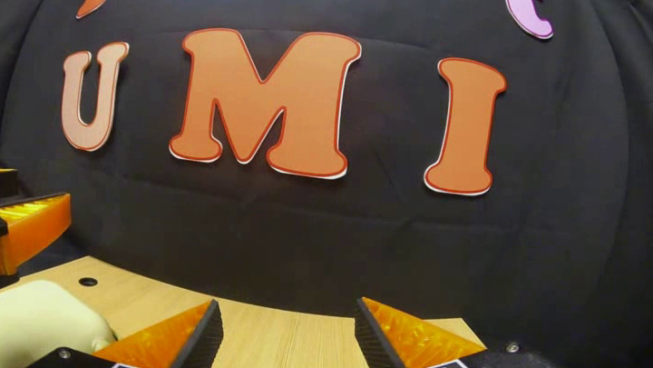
Query: Please tell me the depth of pixel column 121, row 52 as seen from the camera. Measure in cm. Number only.
Result: 52.2
Query: Is pixel column 316, row 331 more than 99 cm from where the picture was taken? Answer yes or no.
Result: no
Query: Compute the depth of pixel column 362, row 57 in camera coordinates. Measure in cm. Number only.
Result: 52.7
Query: need distance pixel column 309, row 146 to pixel column 441, row 54
Measure in cm. Number only.
Result: 35.9
Query: Depth to pixel column 441, row 54, please. Measure in cm. Number only.
Result: 52.4
Query: Need depth of pixel column 190, row 114 from the camera. Measure in cm. Number only.
Result: 54.8
Query: how far away is pixel column 309, row 146 from the camera in this shot
Measure in cm. Number only.
Result: 55.2
